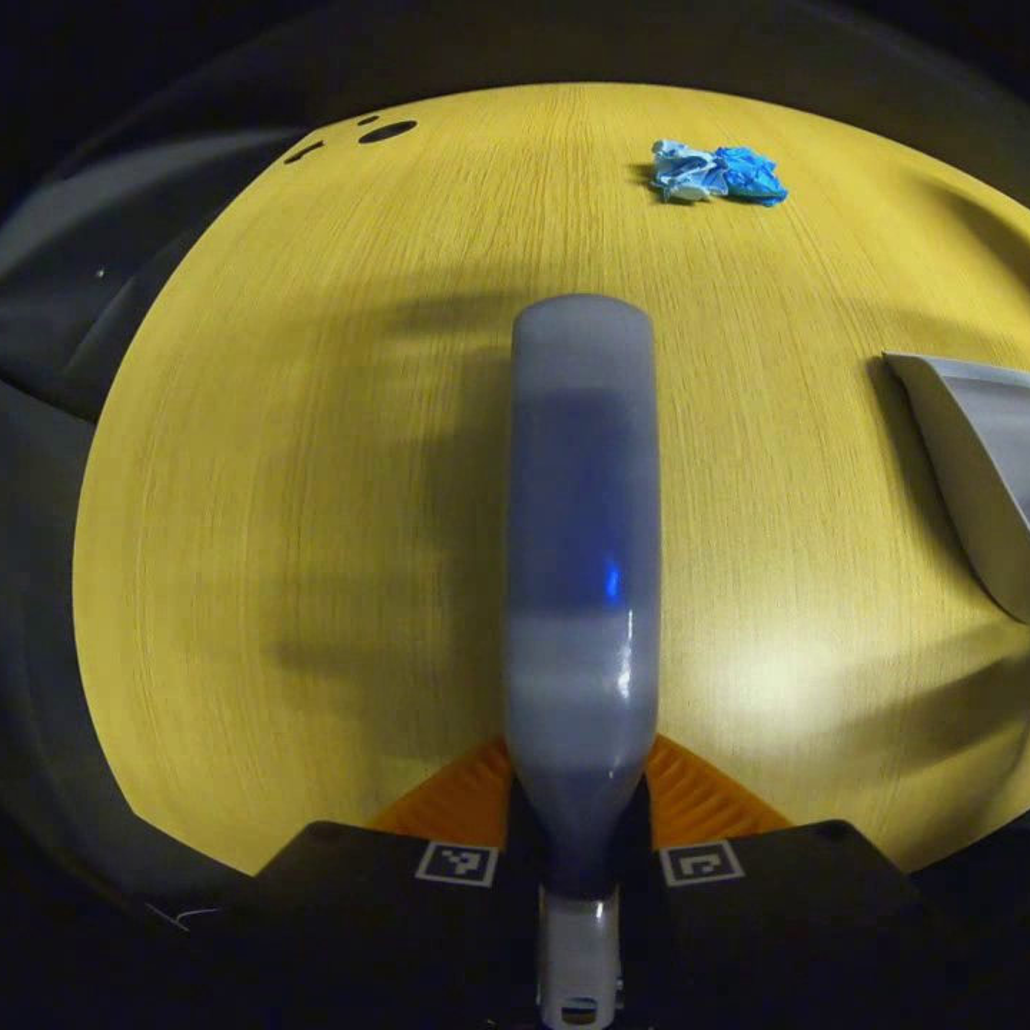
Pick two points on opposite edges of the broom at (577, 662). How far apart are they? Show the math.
True size: about 3.4 cm
Opposite edges: (504, 662), (658, 662)
Apparent size = 658 - 504 = 154 px
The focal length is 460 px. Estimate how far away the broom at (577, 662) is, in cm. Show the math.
Depth = focal length * true size / apparent size = 460 * 3.4 / 154 = 10.2 cm
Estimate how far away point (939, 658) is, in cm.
14.0
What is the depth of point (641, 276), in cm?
16.7
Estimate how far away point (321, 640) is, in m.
0.143
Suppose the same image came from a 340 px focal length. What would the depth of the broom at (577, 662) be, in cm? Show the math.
Depth = focal length * true size / apparent size = 340 * 3.4 / 154 = 7.5 cm
